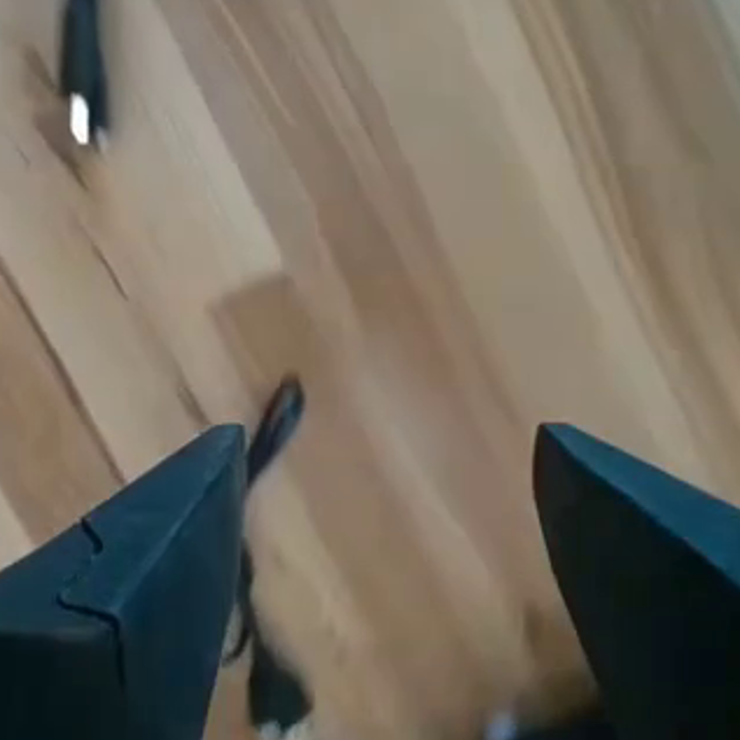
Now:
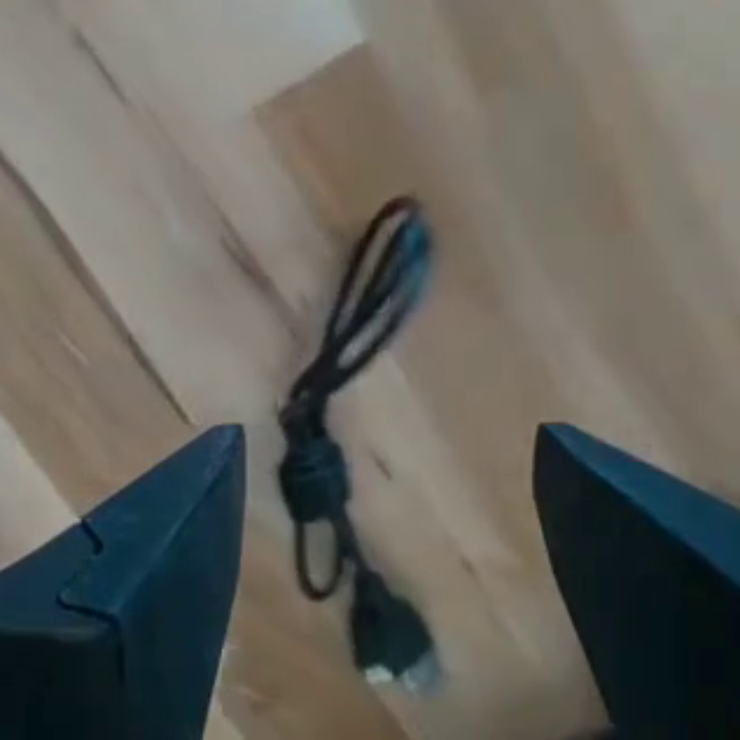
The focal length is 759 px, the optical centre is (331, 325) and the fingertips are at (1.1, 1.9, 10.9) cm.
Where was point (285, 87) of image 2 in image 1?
[229, 292]
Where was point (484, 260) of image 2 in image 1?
[355, 419]
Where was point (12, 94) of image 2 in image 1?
[50, 285]
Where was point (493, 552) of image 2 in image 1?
[363, 640]
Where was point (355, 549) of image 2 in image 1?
[255, 628]
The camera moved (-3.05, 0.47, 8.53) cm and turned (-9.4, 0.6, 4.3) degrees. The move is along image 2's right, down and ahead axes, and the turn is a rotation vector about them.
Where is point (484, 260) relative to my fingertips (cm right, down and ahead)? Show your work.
Match in image 1: (355, 419)
Lens distortion: small
Without the rotation = (355, 419) rotated by (9.4, -0.6, -4.3) degrees = (349, 292)
Shift in x = 349 - 484 = -135 px
Pixels from centre = 349 - 331 = 18 px
Depth = (focal length · move right - pixels from centre · move ahead) / shift = (759 · (-3.05) - 18 · 8.53) / (-135) = (-2314.95 - 153.54) / (-135) = -2468.49 / (-135) = 18.3 cm
Right of the camera = (x - centre x) · depth / focal length = (484 - 331) · 18.3 / 759 = 3.7 cm
Down from the camera = (y - centre y) · depth / focal length = (260 - 325) · 18.3 / 759 = -1.6 cm
From the fingertips = (right, down, depth) - fingertips = (3.7, -1.6, 18.3) - (1.1, 1.9, 10.9) = (2.6, -3.5, 7.4) cm
If I closed now, would that point be between the fingertips? no
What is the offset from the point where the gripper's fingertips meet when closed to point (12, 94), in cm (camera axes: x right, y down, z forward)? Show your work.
Match in image 1: (50, 285)
Lens distortion: small
Without the rotation = (50, 285) rotated by (9.4, -0.6, -4.3) degrees = (28, 180)
Shift in y = 180 - 94 = 86 px
Pixels from centre = 180 - 325 = -145 px
Depth = (focal length · move down - pixels from centre · move ahead) / shift = (759 · 0.47 - (-145) · 8.53) / 86 = (356.73 - (-1236.85)) / 86 = 1593.58 / 86 = 18.5 cm
Right of the camera = (x - centre x) · depth / focal length = (12 - 331) · 18.5 / 759 = -7.8 cm
Down from the camera = (y - centre y) · depth / focal length = (94 - 325) · 18.5 / 759 = -5.6 cm
From the fingertips = (right, down, depth) - fingertips = (-7.8, -5.6, 18.5) - (1.1, 1.9, 10.9) = (-8.9, -7.5, 7.6) cm
If I closed now, would that point be between the fingertips? no
